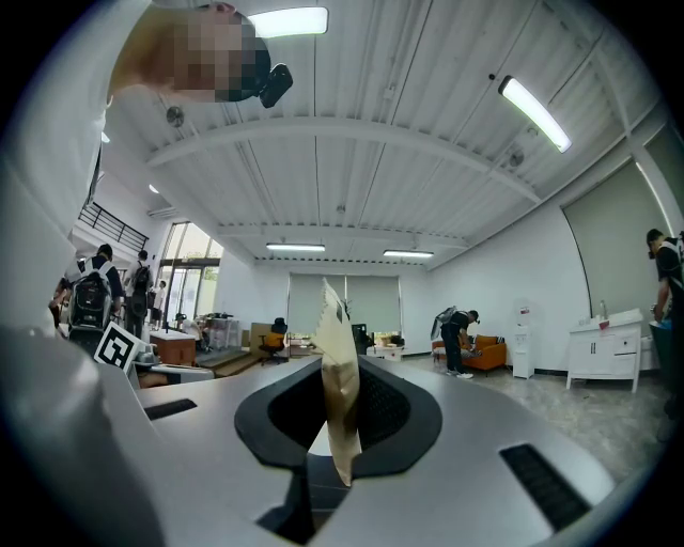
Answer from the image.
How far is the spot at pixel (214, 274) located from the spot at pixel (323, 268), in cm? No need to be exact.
About 383 cm

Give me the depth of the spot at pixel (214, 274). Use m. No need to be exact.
About 4.71 m

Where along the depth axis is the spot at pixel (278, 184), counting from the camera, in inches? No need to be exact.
About 79 in

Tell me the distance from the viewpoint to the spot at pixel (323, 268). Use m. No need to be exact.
About 4.91 m

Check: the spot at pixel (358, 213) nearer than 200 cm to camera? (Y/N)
N

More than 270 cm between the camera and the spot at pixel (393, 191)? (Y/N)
N

